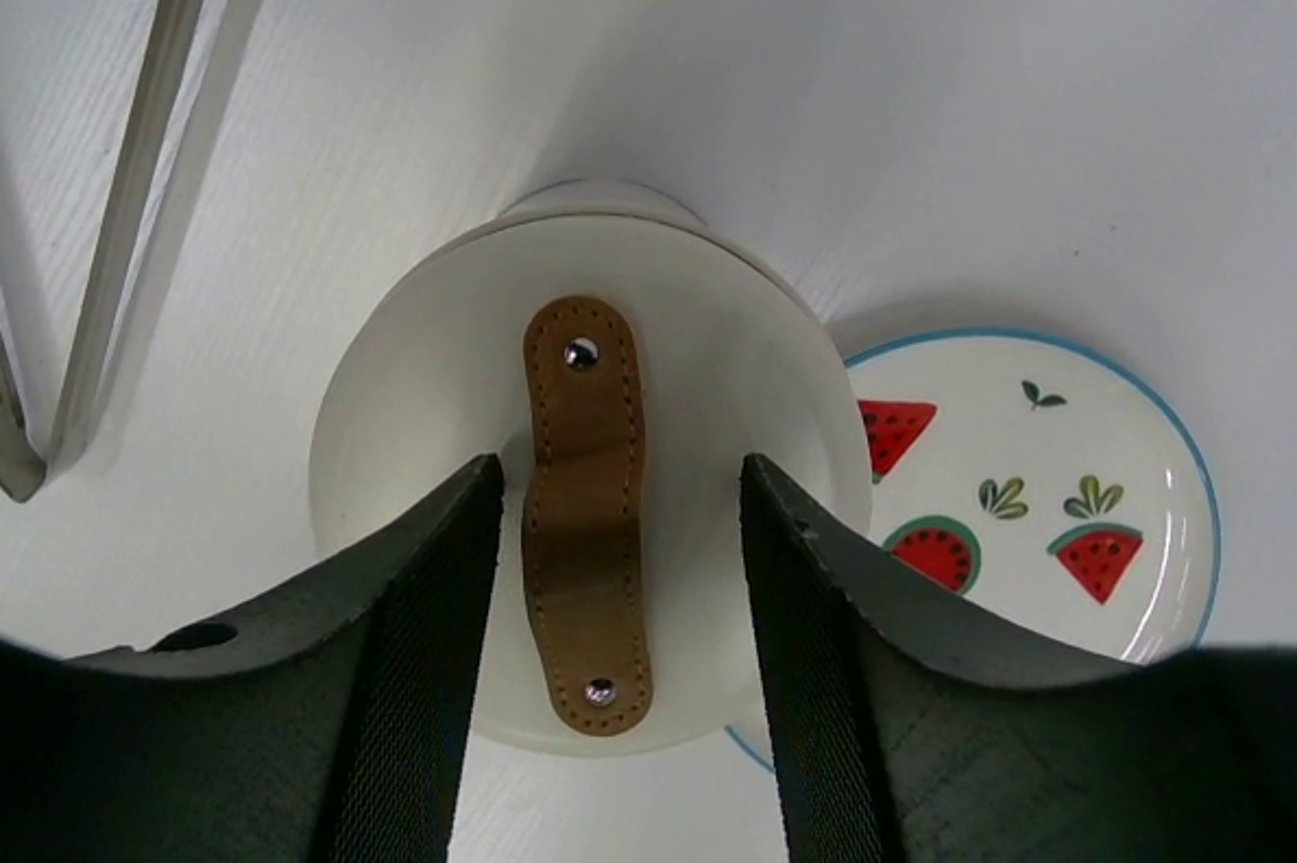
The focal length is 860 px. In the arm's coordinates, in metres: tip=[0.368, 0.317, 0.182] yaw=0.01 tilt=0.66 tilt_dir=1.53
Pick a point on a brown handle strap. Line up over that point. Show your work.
Brown handle strap: at (583, 515)
Spot straight below the gripper: (615, 463)
Gap right in the picture ≈ -0.006 m
Gap up in the picture ≈ -0.006 m
Picture right, in the arm's axes = (cos(yaw), sin(yaw)) = (cos(0.01), sin(0.01)) = (1.000, 0.010)
Picture up, in the arm's axes = (-sin(yaw), cos(yaw)) = (-0.010, 1.000)
Move = gap right × picture right + gap up × picture up = -0.006 × (1.000, 0.010) + (-0.006) × (-0.010, 1.000) = (-0.006, -0.006) m
New position = tip + move = (0.368, 0.317) + (-0.006, -0.006) = (0.362, 0.311) m
Length of the move = √((-0.006)² + (-0.006)²) = 0.008 m
Lined up before moving (within 0.02 m)? 0.008 < 0.02, so yes
